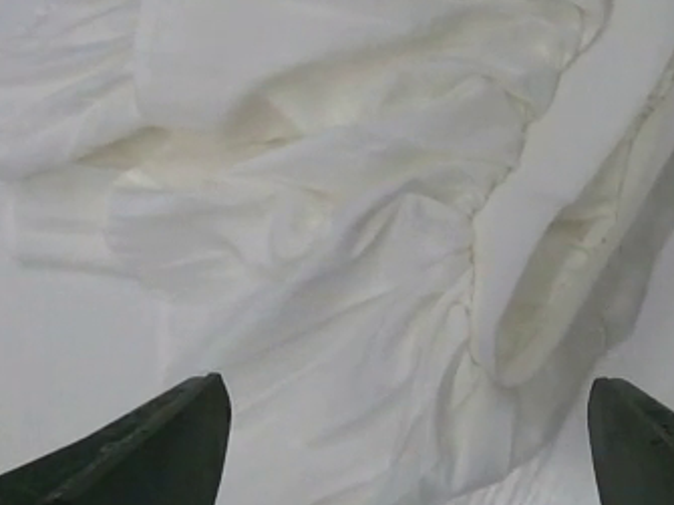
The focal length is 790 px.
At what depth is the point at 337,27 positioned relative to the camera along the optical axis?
1.122 ft

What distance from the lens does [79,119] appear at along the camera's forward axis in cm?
39.8

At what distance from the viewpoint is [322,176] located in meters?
0.34

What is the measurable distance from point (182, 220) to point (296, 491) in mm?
131

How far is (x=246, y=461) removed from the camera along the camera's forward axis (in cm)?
34.1

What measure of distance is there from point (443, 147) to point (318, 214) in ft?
0.20

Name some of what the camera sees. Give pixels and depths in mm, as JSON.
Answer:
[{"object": "white skirt", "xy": [351, 113], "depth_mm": 336}]

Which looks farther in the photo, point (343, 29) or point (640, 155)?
point (343, 29)

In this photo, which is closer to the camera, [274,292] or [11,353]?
[274,292]

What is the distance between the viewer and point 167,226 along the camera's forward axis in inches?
14.58

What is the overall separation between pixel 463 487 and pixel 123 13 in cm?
26.9

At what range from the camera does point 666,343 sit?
0.897 ft

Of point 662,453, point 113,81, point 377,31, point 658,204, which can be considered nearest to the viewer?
point 662,453

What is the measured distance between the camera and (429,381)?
0.31m

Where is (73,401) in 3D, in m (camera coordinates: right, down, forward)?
(-0.123, 0.071, 0.383)

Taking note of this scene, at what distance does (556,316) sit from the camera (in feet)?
0.95

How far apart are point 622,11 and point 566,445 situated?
0.521 ft

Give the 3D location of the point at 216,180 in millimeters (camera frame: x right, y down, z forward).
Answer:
(-52, -32, 362)
